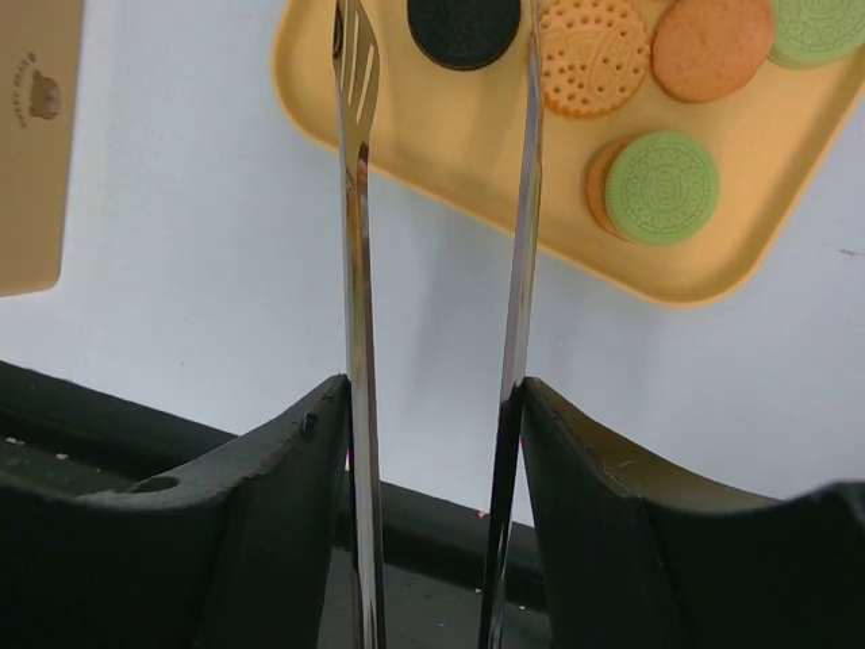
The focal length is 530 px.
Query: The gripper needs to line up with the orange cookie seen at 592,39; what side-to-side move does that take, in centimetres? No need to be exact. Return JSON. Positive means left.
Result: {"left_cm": -6}
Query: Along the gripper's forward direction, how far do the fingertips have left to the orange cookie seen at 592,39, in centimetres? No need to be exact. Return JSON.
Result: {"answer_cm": 13}
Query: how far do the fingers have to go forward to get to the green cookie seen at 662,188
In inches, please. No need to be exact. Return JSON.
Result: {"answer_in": 4}
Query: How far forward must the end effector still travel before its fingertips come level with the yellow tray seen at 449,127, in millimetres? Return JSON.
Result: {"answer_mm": 127}
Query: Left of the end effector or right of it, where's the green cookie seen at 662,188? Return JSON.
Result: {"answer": "right"}
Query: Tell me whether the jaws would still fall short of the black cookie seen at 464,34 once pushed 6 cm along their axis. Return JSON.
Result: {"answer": true}
